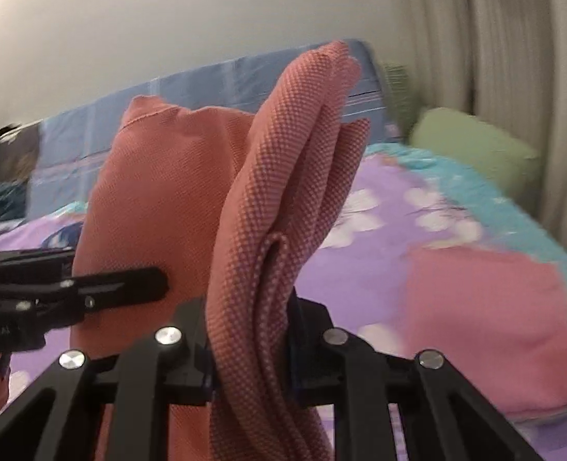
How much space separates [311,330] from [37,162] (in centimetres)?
148.2

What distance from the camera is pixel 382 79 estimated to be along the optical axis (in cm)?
113.6

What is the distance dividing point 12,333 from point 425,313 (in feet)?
1.10

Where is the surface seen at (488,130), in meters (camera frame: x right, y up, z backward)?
(0.638, 0.281, -0.795)

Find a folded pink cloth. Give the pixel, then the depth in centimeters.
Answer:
[492,331], 24.7 centimeters

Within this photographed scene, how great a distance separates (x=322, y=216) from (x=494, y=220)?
677 millimetres

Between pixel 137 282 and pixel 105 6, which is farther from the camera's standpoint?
pixel 105 6

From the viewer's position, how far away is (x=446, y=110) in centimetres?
101.7

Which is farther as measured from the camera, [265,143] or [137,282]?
[137,282]

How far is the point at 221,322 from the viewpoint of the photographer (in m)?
0.08

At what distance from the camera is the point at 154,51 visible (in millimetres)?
1184

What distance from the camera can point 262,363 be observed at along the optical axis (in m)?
0.08

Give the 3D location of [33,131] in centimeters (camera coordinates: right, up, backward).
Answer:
(-118.1, 44.2, -111.4)

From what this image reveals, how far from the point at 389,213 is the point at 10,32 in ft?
6.55

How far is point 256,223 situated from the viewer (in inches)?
3.40

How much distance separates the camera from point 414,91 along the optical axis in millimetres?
1272

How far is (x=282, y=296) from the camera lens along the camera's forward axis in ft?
0.29

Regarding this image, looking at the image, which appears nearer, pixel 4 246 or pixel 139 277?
pixel 139 277
